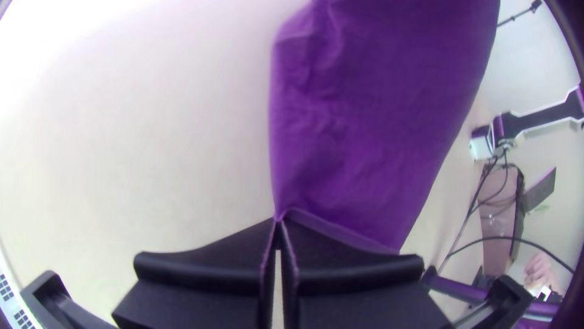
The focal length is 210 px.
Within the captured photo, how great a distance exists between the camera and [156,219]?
7.07 inches

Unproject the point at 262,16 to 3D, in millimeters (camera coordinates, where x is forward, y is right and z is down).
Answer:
(230, -20, -205)

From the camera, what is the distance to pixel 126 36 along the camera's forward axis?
0.18 metres

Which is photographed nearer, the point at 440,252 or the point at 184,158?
the point at 184,158

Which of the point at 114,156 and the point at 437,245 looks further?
the point at 437,245

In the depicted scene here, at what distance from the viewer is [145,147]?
0.18 m

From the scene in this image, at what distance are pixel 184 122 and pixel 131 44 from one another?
14.4cm

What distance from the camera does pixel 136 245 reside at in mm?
170

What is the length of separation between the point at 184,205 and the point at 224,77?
5.53 inches

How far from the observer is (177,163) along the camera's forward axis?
19.0 cm

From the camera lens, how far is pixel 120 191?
0.17 m

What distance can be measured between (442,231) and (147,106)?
1.574ft

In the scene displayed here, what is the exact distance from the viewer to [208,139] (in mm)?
200

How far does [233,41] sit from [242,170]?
0.516 feet

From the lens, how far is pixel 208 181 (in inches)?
7.73

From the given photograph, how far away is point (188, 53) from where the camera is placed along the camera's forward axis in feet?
0.66

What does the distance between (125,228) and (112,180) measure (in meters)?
0.05

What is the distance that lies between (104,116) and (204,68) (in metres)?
0.13

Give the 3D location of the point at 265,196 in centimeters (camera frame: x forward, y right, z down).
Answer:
(20.8, -1.2, 2.8)

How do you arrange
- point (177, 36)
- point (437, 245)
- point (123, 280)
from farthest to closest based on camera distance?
point (437, 245), point (177, 36), point (123, 280)

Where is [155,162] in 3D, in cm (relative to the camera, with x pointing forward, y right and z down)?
(18.5, -12.2, -0.6)

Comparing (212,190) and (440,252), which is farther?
(440,252)

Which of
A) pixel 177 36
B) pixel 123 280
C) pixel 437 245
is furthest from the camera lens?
pixel 437 245
